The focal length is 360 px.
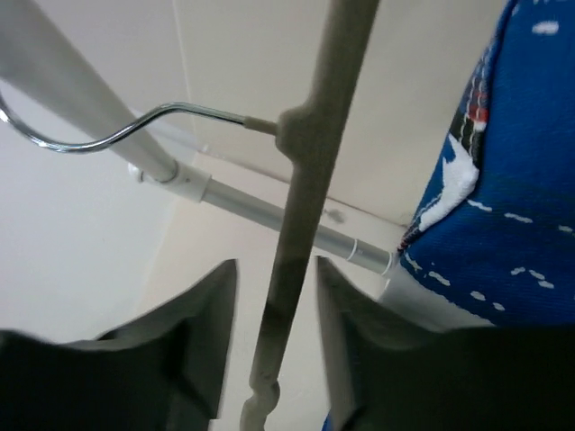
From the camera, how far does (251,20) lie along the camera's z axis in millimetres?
381

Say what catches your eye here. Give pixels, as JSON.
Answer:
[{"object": "thin grey hanger", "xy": [311, 179]}]

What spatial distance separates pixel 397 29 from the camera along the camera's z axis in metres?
0.318

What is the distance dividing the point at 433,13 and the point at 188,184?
241 millimetres

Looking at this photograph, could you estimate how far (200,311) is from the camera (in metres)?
0.087

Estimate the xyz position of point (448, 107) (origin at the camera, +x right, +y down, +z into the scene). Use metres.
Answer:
(0.177, -0.119, 0.390)

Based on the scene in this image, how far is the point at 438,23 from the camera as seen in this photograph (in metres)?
0.295

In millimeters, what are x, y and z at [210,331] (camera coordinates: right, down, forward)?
(-20, 31, 93)

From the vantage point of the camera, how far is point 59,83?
10.4 centimetres

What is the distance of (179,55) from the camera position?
0.510 meters

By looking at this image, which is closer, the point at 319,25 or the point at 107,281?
the point at 319,25

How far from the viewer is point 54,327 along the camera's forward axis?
2.634ft

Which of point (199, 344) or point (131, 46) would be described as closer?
point (199, 344)

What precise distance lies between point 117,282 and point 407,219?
700mm

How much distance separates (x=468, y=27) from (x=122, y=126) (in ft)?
0.926

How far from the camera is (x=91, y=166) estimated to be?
83.2 centimetres

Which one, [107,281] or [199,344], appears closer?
[199,344]

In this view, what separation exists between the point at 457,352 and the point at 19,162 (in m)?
1.011
